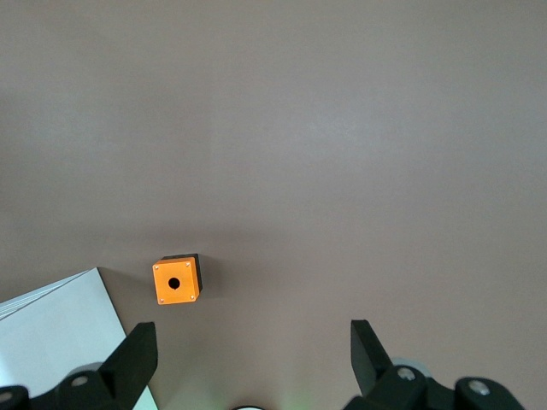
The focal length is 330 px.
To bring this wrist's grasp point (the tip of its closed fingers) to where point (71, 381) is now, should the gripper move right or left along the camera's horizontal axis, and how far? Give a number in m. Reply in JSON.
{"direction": "left", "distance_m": 0.053}

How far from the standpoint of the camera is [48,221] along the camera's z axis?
2.168ft

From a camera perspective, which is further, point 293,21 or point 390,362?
point 293,21

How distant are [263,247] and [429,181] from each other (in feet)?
1.153

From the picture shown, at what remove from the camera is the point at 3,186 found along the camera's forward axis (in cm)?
65.3

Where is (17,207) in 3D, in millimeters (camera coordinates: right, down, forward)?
(-518, 2, 658)

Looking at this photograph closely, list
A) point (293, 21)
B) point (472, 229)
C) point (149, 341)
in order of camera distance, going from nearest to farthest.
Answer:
point (149, 341), point (293, 21), point (472, 229)

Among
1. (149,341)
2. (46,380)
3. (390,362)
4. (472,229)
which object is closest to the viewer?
(390,362)

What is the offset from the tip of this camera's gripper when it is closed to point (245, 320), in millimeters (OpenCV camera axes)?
(-51, 176, 518)

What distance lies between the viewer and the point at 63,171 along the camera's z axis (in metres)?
0.650

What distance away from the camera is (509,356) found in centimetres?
68.5

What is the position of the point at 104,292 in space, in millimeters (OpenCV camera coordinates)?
(-343, 173, 660)

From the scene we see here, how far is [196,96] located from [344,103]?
0.930 ft

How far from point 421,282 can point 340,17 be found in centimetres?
54.0

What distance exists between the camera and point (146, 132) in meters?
0.641

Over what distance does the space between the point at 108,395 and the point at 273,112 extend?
589 mm

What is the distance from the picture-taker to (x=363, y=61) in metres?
0.622

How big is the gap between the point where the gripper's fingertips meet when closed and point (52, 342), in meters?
0.475

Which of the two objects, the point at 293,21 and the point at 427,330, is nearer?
the point at 293,21

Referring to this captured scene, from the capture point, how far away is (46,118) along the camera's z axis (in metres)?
0.639

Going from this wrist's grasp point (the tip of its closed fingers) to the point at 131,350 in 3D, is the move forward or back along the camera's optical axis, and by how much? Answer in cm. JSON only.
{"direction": "back", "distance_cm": 4.0}

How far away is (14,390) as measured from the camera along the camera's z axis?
0.099m

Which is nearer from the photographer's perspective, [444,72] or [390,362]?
[390,362]

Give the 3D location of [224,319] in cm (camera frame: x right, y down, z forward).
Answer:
(-10.6, 23.3, 68.1)

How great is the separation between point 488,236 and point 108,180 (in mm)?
766

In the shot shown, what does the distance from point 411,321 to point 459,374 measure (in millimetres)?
159

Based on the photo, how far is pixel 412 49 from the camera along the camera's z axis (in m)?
0.619
